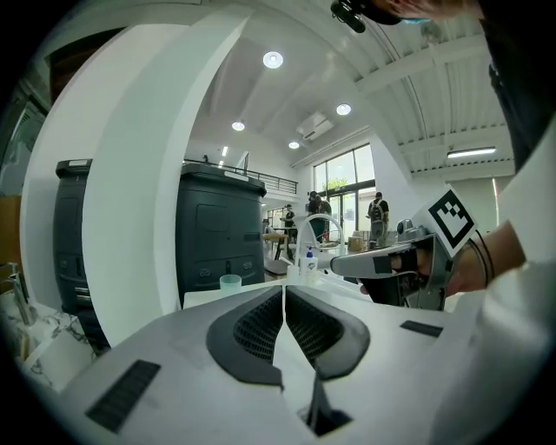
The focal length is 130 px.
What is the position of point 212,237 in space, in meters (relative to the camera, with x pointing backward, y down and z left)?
(-0.562, 0.068, 0.310)

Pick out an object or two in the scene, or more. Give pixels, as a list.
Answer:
- green cup (231, 282)

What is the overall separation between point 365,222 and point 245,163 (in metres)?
5.92

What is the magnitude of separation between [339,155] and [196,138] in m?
6.45

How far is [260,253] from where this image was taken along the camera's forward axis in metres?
0.77

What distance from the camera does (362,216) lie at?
4.73 metres

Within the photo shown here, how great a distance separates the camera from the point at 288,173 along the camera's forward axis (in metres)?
6.92

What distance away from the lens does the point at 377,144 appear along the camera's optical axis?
3.79m

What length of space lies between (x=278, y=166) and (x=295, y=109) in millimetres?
2904

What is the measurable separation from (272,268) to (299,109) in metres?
5.66

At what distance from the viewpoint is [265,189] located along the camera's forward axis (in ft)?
2.49

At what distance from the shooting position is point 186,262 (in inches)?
19.00

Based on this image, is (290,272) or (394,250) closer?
(394,250)

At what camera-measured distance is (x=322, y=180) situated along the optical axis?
6.33 metres

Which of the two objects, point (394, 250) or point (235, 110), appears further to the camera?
point (235, 110)

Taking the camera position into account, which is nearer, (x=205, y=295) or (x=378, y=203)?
(x=205, y=295)

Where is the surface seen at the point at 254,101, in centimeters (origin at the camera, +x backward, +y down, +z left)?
(-368.8, -439.5, 89.8)

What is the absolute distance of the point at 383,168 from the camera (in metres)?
3.74
